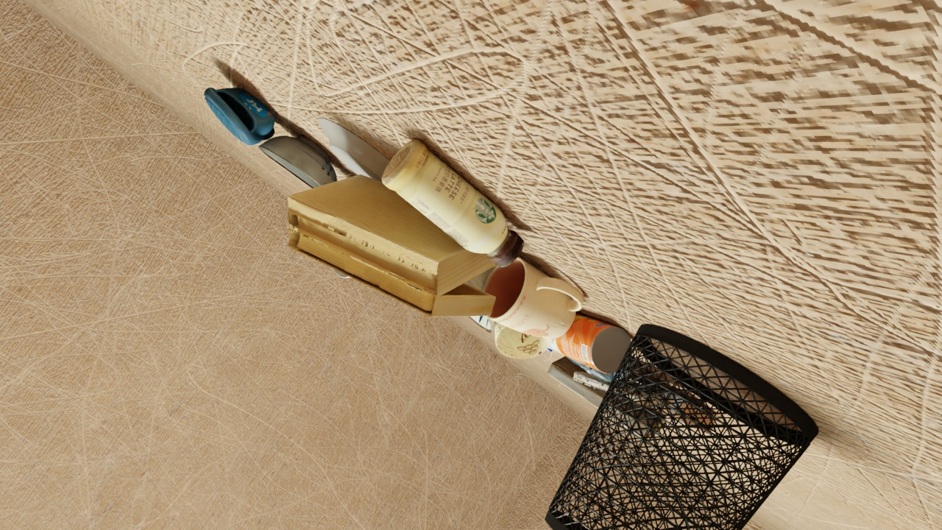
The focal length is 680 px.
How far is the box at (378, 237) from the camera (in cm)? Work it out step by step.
Edges: (287, 198), (493, 298)
Physical span across the line of sight ≈ 28.0 cm
Span in the image = √((493 - 287)² + (298 - 198)²) = 229 px
Distance from the camera = focal length × physical span / span in the image = 680 × 28.0 / 229 = 83.1 cm
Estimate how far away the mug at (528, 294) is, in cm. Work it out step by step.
Edges: (487, 280), (572, 323)
Physical span across the line of sight ≈ 12.0 cm
Span in the image = √((572 - 487)² + (323 - 280)²) = 95 px
Distance from the camera = focal length × physical span / span in the image = 680 × 12.0 / 95 = 85.9 cm
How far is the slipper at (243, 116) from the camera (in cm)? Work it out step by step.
Edges: (207, 88), (261, 142)
Physical span across the line of sight ≈ 12.0 cm
Span in the image = √((261 - 207)² + (142 - 88)²) = 76 px
Distance from the camera = focal length × physical span / span in the image = 680 × 12.0 / 76 = 107.4 cm
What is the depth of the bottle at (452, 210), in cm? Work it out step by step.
Edges: (393, 156), (514, 259)
Physical span across the line of sight ≈ 16.5 cm
Span in the image = √((514 - 393)² + (259 - 156)²) = 159 px
Distance from the camera = focal length × physical span / span in the image = 680 × 16.5 / 159 = 70.6 cm
